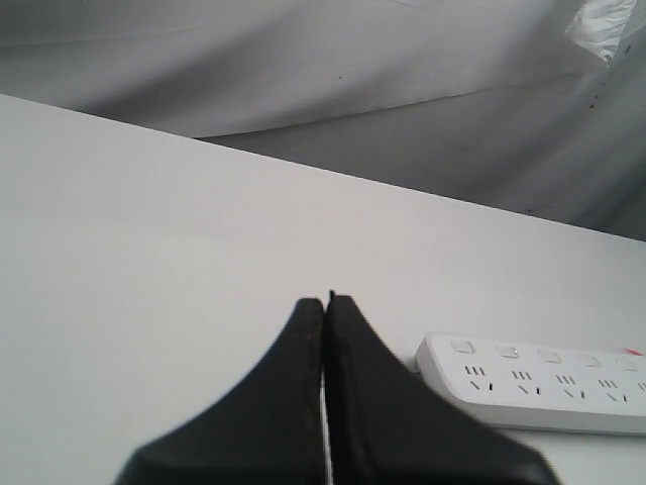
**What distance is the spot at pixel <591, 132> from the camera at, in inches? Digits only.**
42.5

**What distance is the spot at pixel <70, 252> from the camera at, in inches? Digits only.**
16.0

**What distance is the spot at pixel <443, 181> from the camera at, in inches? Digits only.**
42.9

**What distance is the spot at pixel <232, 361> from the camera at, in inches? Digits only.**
14.1

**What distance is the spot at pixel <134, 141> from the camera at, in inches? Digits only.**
23.4

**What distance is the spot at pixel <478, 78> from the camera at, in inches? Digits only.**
38.2

